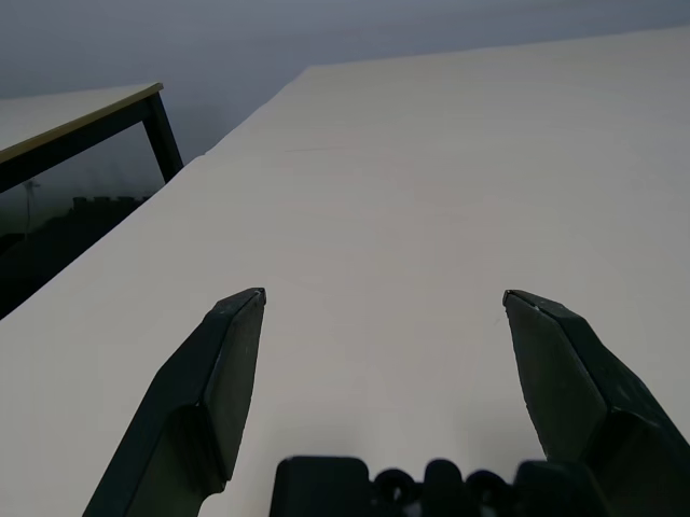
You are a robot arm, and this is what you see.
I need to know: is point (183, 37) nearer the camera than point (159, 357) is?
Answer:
no
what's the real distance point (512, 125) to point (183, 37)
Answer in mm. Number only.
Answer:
1145
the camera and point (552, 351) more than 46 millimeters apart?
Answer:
yes
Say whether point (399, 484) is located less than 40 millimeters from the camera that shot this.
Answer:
no
